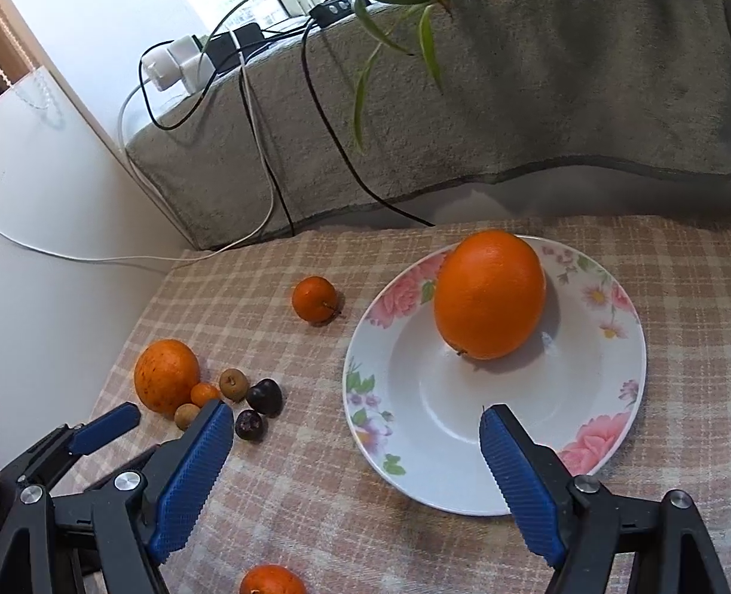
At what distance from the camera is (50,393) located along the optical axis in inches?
12.94

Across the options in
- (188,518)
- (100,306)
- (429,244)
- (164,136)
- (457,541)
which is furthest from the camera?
(100,306)

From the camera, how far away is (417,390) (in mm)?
225

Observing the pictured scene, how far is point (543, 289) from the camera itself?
7.57 inches

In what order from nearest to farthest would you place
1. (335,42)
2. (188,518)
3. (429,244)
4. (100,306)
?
(188,518) → (335,42) → (429,244) → (100,306)

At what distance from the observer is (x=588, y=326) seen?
18.9 cm

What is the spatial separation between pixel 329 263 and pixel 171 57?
0.944 ft

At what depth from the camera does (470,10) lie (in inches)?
7.28

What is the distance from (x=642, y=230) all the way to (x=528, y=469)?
256mm

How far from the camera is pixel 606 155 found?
0.223 meters

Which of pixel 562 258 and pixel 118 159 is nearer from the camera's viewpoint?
pixel 562 258

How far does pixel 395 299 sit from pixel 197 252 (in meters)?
0.380

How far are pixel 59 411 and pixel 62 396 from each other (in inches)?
0.83

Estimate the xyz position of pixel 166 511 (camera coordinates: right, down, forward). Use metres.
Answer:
(-0.043, 0.046, 0.061)

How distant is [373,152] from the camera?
312 mm

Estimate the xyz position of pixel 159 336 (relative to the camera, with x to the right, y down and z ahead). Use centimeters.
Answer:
(-26.0, 4.9, 41.3)

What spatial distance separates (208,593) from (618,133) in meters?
0.443

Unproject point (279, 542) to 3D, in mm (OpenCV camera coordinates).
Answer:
(-55, 158, 195)

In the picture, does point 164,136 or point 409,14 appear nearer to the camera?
point 409,14

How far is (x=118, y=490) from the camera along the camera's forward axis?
60 mm

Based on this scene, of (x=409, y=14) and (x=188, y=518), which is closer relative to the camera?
(x=188, y=518)

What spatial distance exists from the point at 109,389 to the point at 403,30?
513 millimetres

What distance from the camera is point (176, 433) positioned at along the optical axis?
0.294 metres
